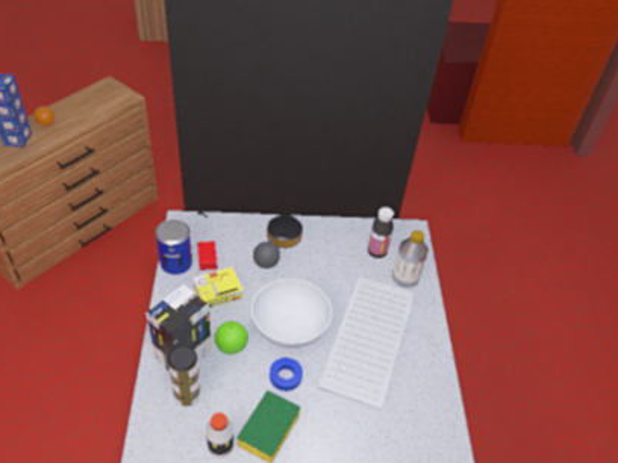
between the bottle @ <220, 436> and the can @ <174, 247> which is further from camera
can

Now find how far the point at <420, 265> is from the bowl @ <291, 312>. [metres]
0.30

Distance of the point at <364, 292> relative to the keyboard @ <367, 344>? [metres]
0.13

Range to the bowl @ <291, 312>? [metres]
1.38

